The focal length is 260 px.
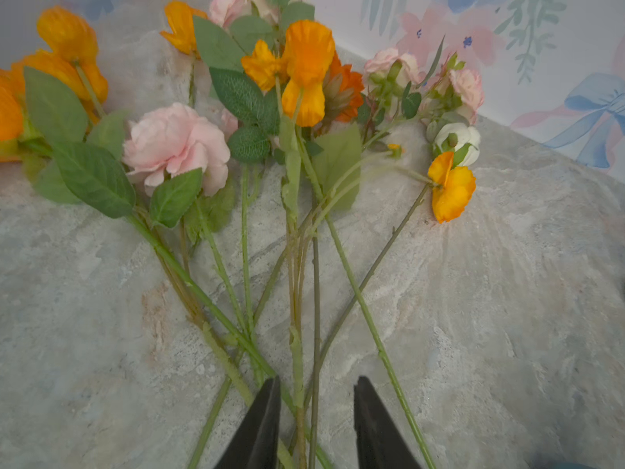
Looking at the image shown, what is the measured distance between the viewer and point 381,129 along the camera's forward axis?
1.025 feet

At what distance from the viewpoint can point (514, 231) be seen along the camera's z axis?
31.9 centimetres

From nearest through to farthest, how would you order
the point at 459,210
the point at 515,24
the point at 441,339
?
the point at 441,339, the point at 459,210, the point at 515,24

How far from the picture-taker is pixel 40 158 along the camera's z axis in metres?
0.20

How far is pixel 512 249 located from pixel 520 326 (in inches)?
3.40

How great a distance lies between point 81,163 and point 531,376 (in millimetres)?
412

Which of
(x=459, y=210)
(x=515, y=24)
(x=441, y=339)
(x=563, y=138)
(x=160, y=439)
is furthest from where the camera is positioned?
(x=563, y=138)

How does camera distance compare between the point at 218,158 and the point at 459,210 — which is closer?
the point at 218,158

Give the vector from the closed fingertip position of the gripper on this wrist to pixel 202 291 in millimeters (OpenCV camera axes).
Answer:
(-80, -15, 96)

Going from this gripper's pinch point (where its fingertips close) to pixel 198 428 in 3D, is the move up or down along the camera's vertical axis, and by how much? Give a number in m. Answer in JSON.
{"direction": "down", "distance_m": 0.067}

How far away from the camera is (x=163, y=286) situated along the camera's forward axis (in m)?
0.20

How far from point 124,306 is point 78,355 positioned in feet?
0.12

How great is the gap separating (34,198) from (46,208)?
12 millimetres

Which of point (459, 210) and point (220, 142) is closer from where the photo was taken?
point (220, 142)

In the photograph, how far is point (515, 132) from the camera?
0.44 meters

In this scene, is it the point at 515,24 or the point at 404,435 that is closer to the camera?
the point at 404,435

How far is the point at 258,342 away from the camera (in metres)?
0.20

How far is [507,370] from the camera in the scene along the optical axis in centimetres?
24.0

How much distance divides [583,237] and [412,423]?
359 millimetres

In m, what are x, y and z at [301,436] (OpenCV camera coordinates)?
(-0.008, 0.132, 0.180)

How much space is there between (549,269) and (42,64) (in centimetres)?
52.1

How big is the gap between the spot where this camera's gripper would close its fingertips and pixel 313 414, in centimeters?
11.9

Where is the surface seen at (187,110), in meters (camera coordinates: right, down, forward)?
(-0.096, -0.088, 0.205)

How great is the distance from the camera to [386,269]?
0.26 metres

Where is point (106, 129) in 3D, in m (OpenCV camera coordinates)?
(-0.146, -0.070, 0.190)

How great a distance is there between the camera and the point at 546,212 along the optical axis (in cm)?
34.9

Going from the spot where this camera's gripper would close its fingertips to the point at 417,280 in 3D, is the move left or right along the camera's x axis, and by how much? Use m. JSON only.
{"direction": "right", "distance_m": 0.104}
